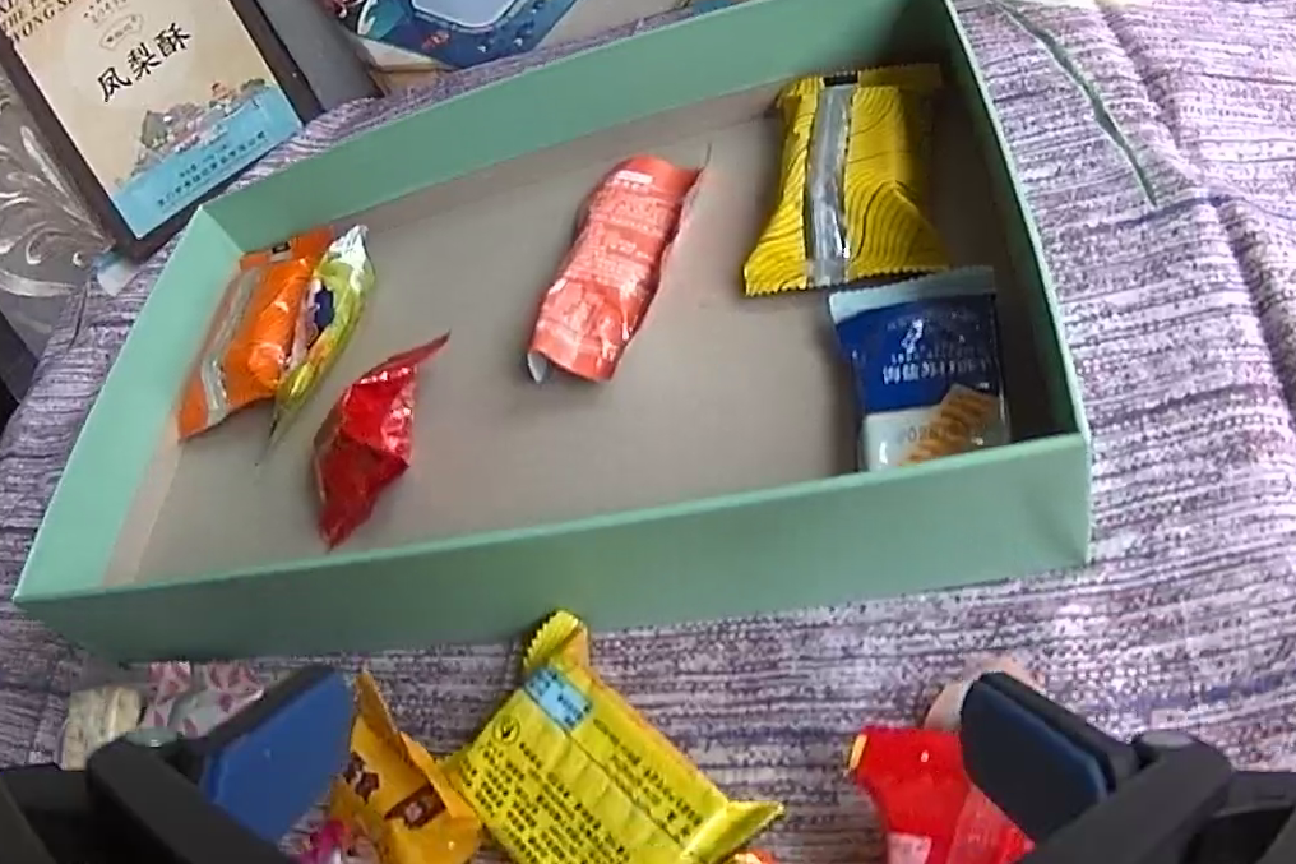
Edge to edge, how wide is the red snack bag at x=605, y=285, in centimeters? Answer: 3.5cm.
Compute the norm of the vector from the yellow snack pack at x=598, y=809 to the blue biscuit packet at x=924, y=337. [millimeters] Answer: 163mm.
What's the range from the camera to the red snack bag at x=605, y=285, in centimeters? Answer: 34.3cm.
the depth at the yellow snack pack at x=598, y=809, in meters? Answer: 0.225m.
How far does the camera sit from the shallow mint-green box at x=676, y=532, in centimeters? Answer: 22.7cm.
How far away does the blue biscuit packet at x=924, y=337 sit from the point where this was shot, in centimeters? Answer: 27.4cm.
